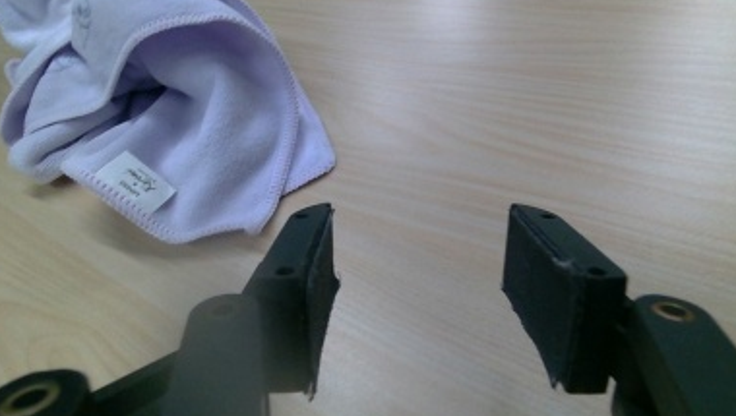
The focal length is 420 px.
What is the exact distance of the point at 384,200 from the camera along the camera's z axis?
8.00 inches

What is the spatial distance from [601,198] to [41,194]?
0.316 m

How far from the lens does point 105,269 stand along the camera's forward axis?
211mm

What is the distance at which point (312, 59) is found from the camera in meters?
0.314

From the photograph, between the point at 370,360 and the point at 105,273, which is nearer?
the point at 370,360

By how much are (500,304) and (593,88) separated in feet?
0.489

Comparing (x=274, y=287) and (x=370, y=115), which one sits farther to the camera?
(x=370, y=115)

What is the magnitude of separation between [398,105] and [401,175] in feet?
0.201

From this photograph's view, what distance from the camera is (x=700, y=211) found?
0.164m

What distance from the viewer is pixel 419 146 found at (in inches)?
8.85

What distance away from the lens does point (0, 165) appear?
301 mm

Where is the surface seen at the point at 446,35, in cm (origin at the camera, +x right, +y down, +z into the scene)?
(5.6, -12.4, 30.0)

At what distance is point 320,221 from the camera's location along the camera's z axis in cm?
9.2

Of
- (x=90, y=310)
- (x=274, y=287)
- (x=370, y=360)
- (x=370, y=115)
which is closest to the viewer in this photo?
(x=274, y=287)

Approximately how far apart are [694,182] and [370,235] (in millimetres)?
141

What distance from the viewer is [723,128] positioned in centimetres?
19.2

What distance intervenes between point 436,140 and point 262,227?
101 millimetres

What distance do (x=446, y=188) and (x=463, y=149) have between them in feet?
0.096

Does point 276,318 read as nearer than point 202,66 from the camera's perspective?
Yes

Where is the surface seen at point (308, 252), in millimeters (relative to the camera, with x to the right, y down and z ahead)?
(-11, 8, 79)

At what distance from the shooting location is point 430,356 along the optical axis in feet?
0.489

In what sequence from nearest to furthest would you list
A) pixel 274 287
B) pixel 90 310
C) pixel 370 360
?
pixel 274 287
pixel 370 360
pixel 90 310

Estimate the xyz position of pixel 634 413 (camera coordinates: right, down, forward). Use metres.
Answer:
(0.041, 0.032, 0.063)
